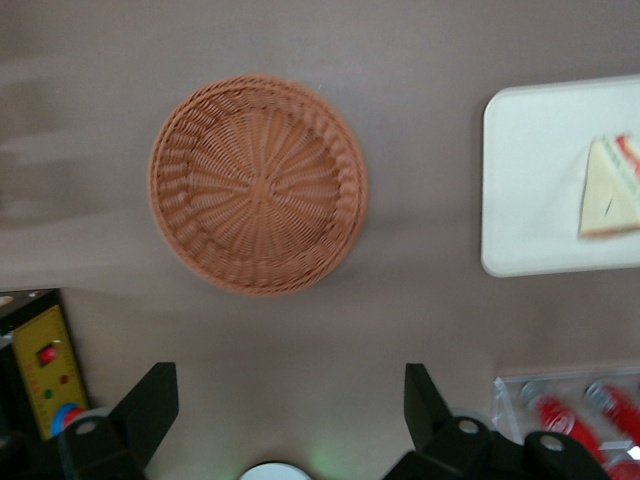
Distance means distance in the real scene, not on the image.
the point at 604,251 ↔ the point at 179,450 distance: 78.2 centimetres
sensor-to-point at 239,438 distance: 68.6 centimetres
depth at the point at 374,285: 60.7 centimetres
